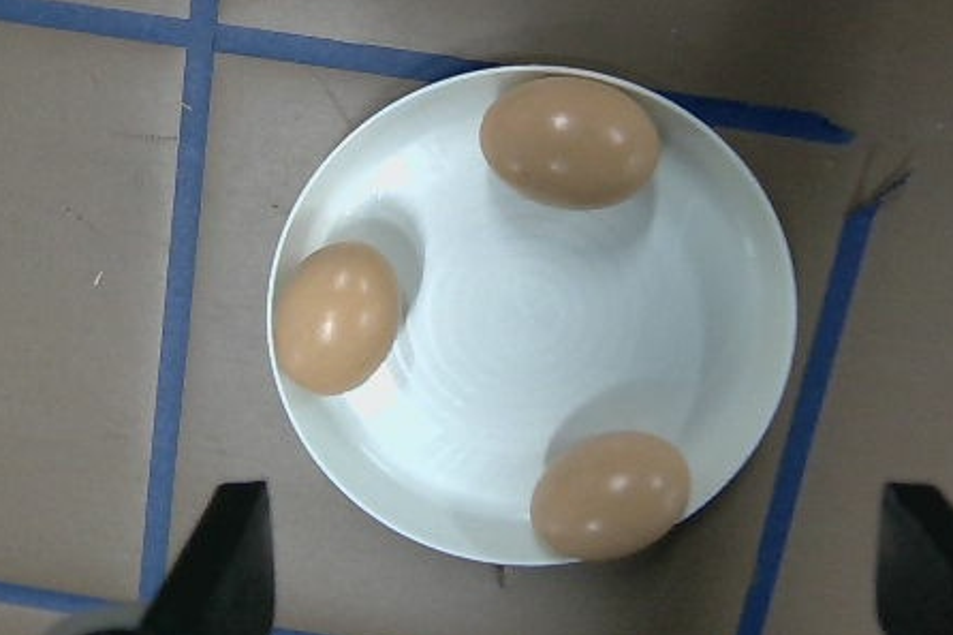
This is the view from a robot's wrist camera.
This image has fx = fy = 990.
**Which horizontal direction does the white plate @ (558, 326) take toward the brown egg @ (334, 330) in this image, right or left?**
left

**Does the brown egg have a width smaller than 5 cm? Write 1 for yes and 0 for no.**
1

